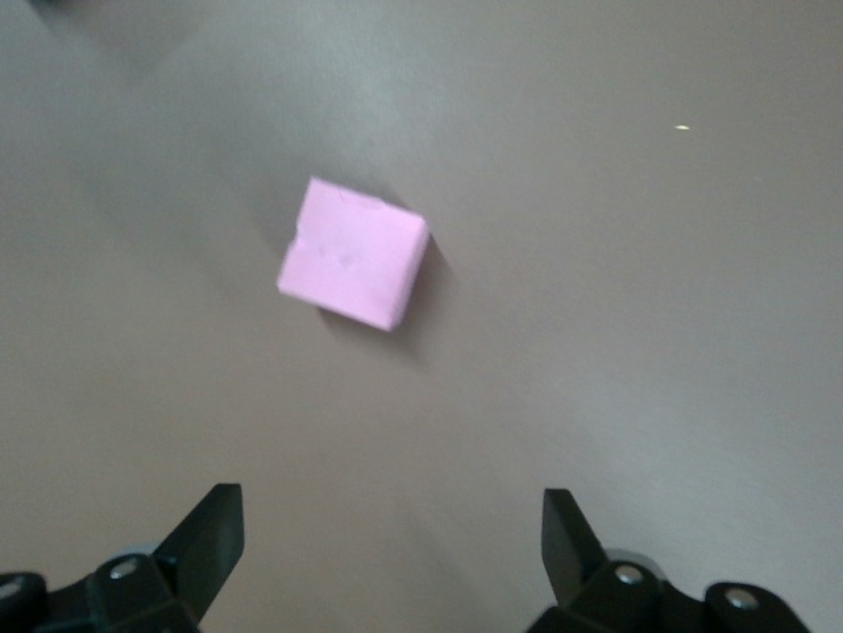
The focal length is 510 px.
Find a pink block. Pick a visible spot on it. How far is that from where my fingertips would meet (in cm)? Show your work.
Where the fingertips would meet: at (393, 515), depth ≈ 16.4 cm
Pink block: at (352, 257), depth ≈ 26.1 cm
Forward = object depth - fingertip depth = 26.1 - 16.4 = 9.7 cm
Right of the fingertips ≈ -2.7 cm
Down from the fingertips ≈ -9.5 cm
Straight-line distance = √(forward² + right² + down²) = √(9.7² + (-2.7)² + (-9.5)²) = 13.8 cm
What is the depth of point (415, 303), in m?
0.320
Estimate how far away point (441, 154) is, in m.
0.313
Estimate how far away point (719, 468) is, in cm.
31.2
